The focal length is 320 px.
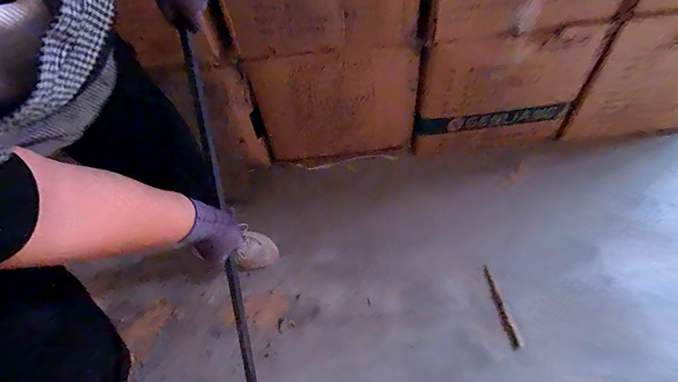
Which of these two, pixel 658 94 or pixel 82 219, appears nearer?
pixel 82 219

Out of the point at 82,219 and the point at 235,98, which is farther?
the point at 235,98

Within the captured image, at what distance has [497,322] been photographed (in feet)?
2.567

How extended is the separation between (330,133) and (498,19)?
60.2 centimetres

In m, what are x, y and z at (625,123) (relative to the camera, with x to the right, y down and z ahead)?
(1.013, -0.239, 1.137)

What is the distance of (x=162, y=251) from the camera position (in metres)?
0.996

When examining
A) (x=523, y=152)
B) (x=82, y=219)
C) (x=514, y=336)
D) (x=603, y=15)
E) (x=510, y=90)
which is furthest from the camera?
(x=523, y=152)

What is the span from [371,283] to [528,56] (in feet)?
2.676

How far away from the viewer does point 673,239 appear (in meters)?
0.920

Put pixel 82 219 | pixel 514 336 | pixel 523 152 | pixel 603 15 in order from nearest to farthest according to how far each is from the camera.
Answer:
pixel 82 219, pixel 514 336, pixel 603 15, pixel 523 152

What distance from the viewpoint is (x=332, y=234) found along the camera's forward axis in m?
1.018

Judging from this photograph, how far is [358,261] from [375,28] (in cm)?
67.8

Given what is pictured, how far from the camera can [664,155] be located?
106.1 cm

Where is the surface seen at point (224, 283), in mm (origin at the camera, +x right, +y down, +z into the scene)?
(-345, 279, 967)

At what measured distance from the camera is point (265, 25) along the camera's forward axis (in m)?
0.892

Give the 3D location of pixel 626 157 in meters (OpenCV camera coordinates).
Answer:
(0.978, -0.115, 1.094)

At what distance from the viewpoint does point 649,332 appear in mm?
774

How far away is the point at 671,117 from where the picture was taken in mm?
1226

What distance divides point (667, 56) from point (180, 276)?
163.8cm

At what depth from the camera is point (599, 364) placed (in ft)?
2.385

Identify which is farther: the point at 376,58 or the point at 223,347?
the point at 376,58

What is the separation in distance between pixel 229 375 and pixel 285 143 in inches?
28.22

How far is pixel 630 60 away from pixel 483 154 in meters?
0.502
